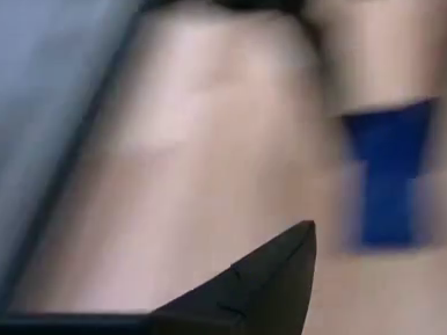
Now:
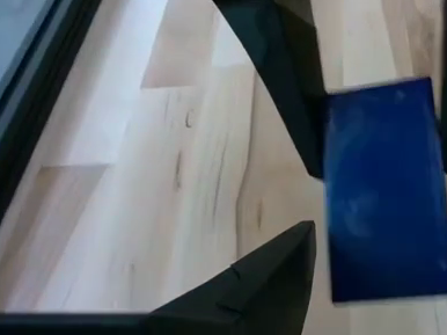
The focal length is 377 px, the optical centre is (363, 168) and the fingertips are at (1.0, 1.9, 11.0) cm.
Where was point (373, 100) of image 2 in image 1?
[386, 115]
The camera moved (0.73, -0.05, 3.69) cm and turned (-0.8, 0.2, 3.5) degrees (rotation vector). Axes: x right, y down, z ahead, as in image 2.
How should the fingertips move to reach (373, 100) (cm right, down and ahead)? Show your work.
Match in image 1: (386, 115)
Lens distortion: small
Without the rotation = (386, 115) rotated by (0.8, -0.2, -3.5) degrees = (381, 108)
Disparity in x = 381 − 373 = 8 px, too small to triangulate
Estimated depth ≈ 11.1 cm
Right of the camera = (x − centre x) × depth / focal length = (373 − 363) × 11.1 / 377 = 0.3 cm
Down from the camera = (y − centre y) × depth / focal length = (100 − 168) × 11.1 / 377 = -2.0 cm
Offset = (right, down, depth) − fingertips = (0.3, -2.0, 11.1) − (1.0, 1.9, 11.0) = (-0.7, -3.9, 0.1) cm
Would closing now pinch that exact spot? no
